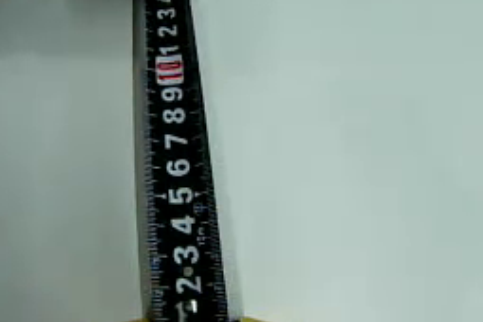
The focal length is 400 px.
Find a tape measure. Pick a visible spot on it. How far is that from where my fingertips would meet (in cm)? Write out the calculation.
Where the fingertips would meet: at (205, 305), depth ≈ 12.5 cm
Tape measure: at (186, 304), depth ≈ 10.8 cm
Ahead = object depth - fingertip depth = 10.8 - 12.5 = -1.7 cm
Right of the fingertips ≈ -0.6 cm
Down from the fingertips ≈ -0.9 cm
Total distance = √(ahead² + right² + down²) = √((-1.7)² + (-0.6)² + (-0.9)²) = 2.0 cm
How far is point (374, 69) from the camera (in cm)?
16.9
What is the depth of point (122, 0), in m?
0.19
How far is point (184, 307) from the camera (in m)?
0.11
